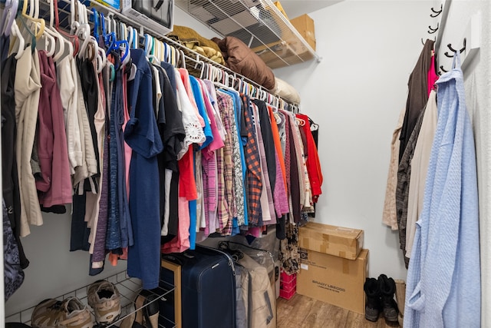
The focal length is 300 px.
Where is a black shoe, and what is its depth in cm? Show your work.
Pixel: (388, 299)
Edge pixels: (384, 274), (393, 325)
Size in pixels = √((393 - 384)² + (325 - 274)²) = 52 px
Physical size ≈ 29.4 cm
Distance = focal length · physical size / size in pixels = 300 · 29.4 / 52 = 169.6 cm
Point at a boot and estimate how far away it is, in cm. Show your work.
Pixel: (372, 299)
Edge pixels: (371, 278), (373, 321)
Size in pixels = √((373 - 371)² + (321 - 278)²) = 43 px
Physical size ≈ 24.8 cm
Distance = focal length · physical size / size in pixels = 300 · 24.8 / 43 = 173.0 cm
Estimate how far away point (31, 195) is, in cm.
76.9
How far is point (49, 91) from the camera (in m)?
0.814
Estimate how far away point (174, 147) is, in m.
0.950
